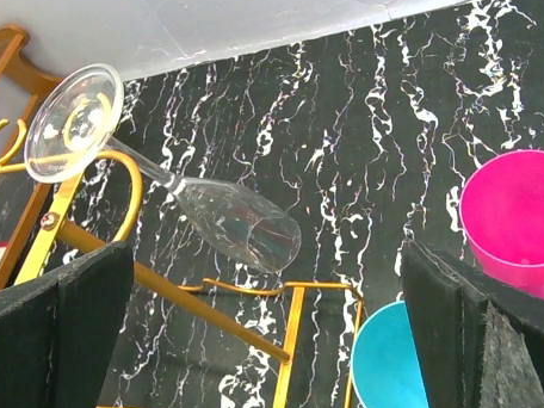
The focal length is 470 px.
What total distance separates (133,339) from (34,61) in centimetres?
59.7

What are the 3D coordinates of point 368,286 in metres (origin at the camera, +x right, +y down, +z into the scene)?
(0.101, 0.087, 0.491)

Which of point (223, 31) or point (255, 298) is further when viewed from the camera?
point (223, 31)

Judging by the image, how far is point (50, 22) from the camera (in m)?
0.798

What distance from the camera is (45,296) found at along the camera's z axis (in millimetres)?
97

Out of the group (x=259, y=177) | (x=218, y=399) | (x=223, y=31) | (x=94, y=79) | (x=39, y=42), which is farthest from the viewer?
(x=39, y=42)

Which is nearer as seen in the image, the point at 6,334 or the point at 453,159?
the point at 6,334

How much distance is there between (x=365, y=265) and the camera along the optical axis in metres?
0.503

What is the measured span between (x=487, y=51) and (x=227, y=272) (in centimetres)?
41.6

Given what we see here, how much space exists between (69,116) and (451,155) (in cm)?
40.4

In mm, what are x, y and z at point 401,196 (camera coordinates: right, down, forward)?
(145, -9, 520)

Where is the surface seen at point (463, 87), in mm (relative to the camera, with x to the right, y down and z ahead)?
(229, -139, 547)

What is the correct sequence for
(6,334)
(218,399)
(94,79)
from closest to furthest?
(6,334)
(94,79)
(218,399)

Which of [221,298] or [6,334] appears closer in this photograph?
[6,334]

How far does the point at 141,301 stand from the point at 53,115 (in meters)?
0.402

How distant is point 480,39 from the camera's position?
0.566 meters

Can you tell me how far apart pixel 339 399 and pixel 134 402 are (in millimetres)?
251

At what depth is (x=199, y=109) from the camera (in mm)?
741

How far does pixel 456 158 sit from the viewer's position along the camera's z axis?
0.510 m

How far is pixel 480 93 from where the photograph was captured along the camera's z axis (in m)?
0.532

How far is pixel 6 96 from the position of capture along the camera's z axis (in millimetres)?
891

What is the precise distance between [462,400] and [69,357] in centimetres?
8.7

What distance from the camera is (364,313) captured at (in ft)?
1.578
